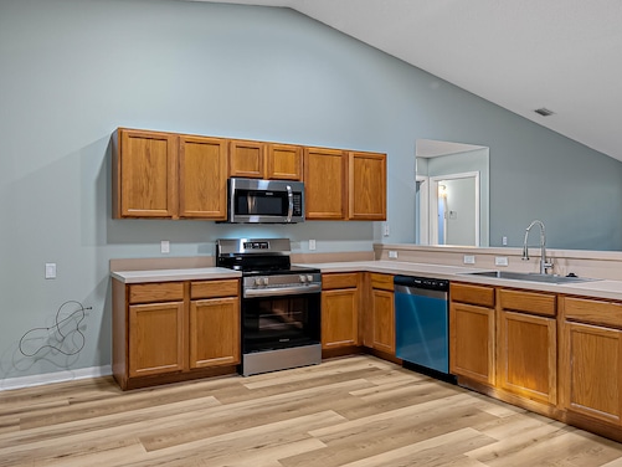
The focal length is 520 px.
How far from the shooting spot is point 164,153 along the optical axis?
4.15 m

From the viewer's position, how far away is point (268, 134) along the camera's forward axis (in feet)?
16.5

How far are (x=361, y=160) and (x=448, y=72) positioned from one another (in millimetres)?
1738

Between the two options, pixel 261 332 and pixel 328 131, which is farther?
pixel 328 131

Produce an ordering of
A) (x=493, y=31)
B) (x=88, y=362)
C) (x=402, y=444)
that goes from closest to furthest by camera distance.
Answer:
1. (x=402, y=444)
2. (x=88, y=362)
3. (x=493, y=31)

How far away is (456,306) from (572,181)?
479 centimetres

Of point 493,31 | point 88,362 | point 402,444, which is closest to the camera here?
point 402,444

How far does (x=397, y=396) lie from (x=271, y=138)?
2690 millimetres

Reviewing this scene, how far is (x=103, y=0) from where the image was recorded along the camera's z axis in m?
4.27

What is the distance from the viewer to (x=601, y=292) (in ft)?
9.63

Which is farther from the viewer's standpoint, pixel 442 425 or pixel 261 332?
pixel 261 332

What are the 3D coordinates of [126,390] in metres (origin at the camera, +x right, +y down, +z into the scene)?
(-1.38, 1.17, 3.86)

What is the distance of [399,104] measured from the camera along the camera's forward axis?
584 cm

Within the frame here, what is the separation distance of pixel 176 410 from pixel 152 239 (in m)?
1.59

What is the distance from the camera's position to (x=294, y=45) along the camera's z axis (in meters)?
5.19

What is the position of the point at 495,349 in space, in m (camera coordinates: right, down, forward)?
(1.28, 0.80, 3.58)

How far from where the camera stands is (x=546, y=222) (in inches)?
285

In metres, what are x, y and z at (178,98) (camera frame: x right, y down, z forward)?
(-1.18, -1.19, 4.58)

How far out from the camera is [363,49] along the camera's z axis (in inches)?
221

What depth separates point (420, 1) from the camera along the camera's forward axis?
471cm

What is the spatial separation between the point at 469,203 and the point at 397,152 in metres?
1.84

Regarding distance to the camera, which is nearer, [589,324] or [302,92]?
[589,324]

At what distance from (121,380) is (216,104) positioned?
252 cm
